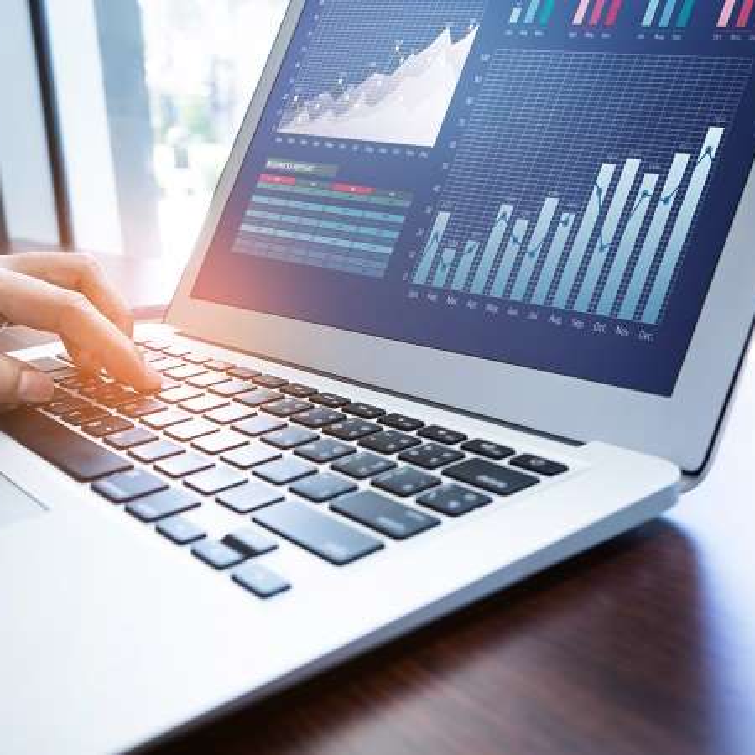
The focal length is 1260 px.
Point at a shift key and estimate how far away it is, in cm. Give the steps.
Position in the image: (317, 532)
Edges: (259, 512), (373, 552)
Apparent size = √((373 − 259)² + (552 − 512)²) = 121 px
True size ≈ 3.6 cm
Depth = focal length × true size / apparent size = 1260 × 3.6 / 121 = 37.5 cm
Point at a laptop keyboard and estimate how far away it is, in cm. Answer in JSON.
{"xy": [264, 460], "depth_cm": 43.0}
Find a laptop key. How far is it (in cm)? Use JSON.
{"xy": [59, 445], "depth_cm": 45.7}
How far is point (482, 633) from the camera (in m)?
0.358
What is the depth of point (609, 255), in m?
0.463
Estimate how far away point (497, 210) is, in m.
0.498
